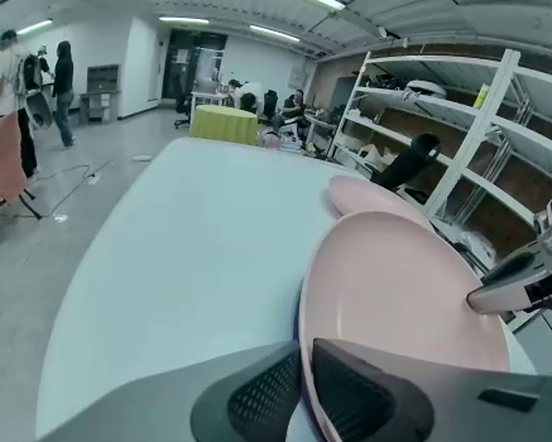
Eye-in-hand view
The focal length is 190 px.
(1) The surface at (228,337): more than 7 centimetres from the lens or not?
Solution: Yep.
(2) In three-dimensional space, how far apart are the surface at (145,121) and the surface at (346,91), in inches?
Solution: Roughly 174.1 inches in a straight line.
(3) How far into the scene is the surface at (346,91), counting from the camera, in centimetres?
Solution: Roughly 314.9 centimetres.
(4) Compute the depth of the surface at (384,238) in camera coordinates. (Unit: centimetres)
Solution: Roughly 17.2 centimetres from the viewpoint.
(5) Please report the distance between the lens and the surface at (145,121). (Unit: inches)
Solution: It's about 157.6 inches away.
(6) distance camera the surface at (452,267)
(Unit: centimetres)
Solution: Depth: 18.3 centimetres.
